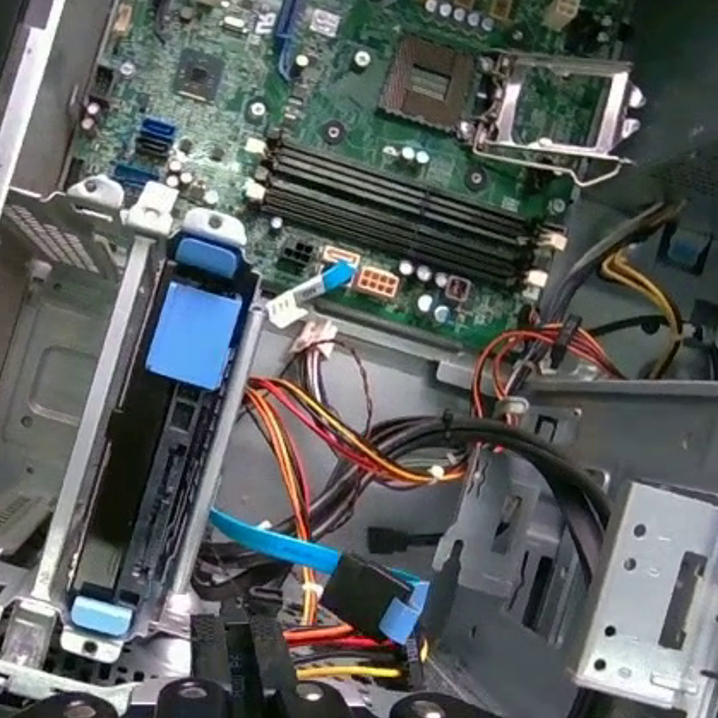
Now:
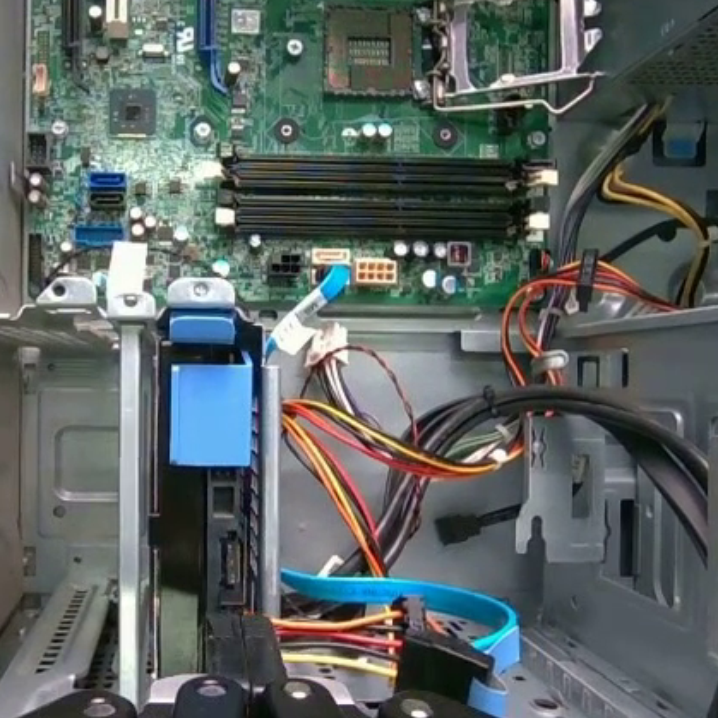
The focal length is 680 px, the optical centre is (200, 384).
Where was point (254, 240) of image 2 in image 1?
[276, 222]
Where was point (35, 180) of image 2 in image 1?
[92, 109]
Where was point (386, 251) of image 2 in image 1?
[393, 267]
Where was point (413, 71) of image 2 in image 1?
[463, 112]
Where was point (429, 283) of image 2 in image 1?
[423, 307]
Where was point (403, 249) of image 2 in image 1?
[408, 269]
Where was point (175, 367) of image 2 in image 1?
[173, 284]
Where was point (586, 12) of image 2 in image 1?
[632, 103]
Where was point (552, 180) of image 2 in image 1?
[560, 245]
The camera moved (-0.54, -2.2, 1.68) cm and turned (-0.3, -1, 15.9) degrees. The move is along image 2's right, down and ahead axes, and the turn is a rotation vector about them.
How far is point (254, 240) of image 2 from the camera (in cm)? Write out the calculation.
In image 1: (276, 222)
Lens distortion: small
With the camera's turn undone = (276, 222) rotated by (0.3, 1, -15.9) degrees = (240, 202)
Parallax in y = 202 - 240 = -38 px
Pixels from centre = 202 - 384 = -182 px
Depth = (focal length · move down - pixels from centre · move ahead) / parallax = (680 · (-2.2) - (-182) · 1.68) / (-38) = (-1496 - (-305.76)) / (-38) = -1190.24 / (-38) = 31.3 cm
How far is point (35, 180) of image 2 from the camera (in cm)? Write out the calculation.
In image 1: (92, 109)
Lens distortion: small
With the camera's turn undone = (92, 109) rotated by (0.3, 1, -15.9) degrees = (32, 144)
Parallax in y = 144 - 180 = -36 px
Pixels from centre = 144 - 384 = -240 px
Depth = (focal length · move down - pixels from centre · move ahead) / parallax = (680 · (-2.2) - (-240) · 1.68) / (-36) = (-1496 - (-403.2)) / (-36) = -1092.8 / (-36) = 30.4 cm
